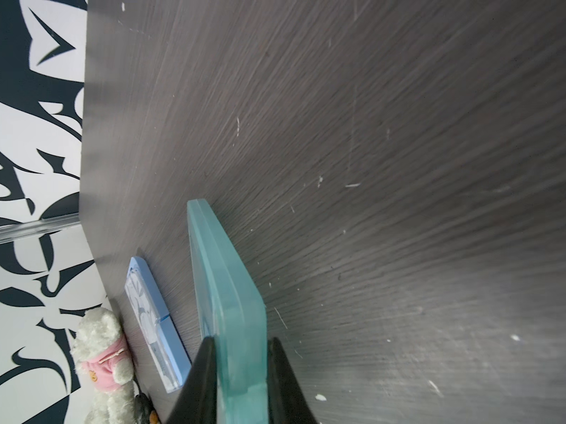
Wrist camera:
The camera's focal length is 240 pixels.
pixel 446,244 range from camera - 4.3 in
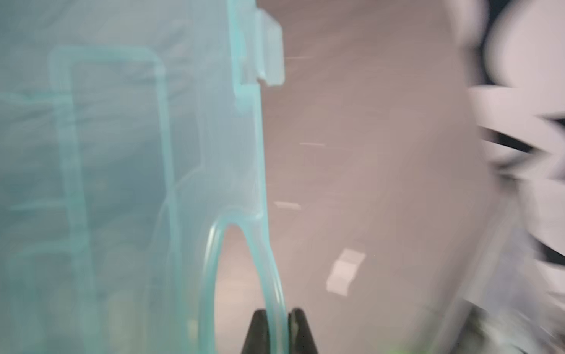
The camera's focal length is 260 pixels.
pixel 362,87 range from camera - 8.6 in
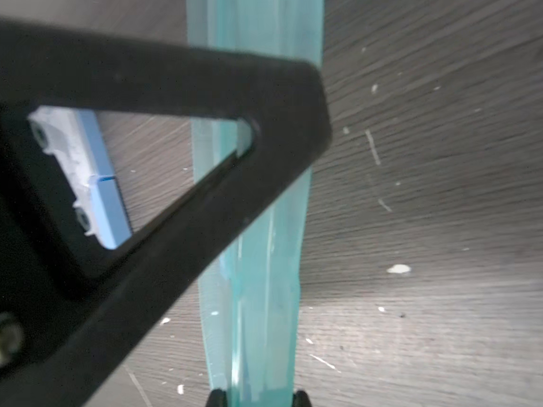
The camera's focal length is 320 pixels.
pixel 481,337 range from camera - 5.3 in
